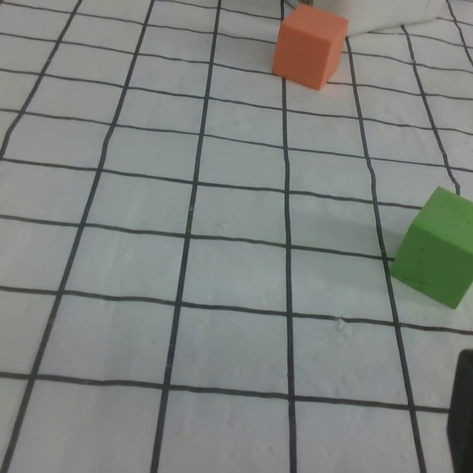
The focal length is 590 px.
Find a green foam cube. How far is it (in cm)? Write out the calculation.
Pixel: (448, 245)
Opposite edges: (422, 292), (470, 201)
Span in the image = √((470 − 422)² + (292 − 201)²) = 103 px
Physical span ≈ 4.8 cm
Distance = focal length × physical span / span in the image = 590 × 4.8 / 103 = 27.5 cm
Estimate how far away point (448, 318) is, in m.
0.271
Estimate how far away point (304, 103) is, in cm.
37.8
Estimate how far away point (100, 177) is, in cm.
30.0
